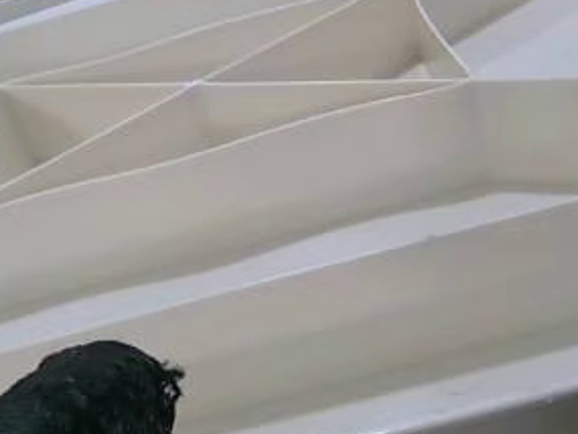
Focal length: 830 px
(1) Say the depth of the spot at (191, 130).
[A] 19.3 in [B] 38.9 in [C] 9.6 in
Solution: [C] 9.6 in
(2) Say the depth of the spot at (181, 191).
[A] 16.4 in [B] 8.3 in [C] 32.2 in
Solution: [B] 8.3 in
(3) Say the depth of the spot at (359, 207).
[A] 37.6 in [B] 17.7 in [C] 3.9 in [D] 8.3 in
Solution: [D] 8.3 in
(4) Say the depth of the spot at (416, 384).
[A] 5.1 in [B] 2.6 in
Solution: [A] 5.1 in
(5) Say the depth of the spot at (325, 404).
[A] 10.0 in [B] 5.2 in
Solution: [B] 5.2 in
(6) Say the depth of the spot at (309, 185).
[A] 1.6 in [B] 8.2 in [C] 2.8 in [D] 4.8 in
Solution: [B] 8.2 in
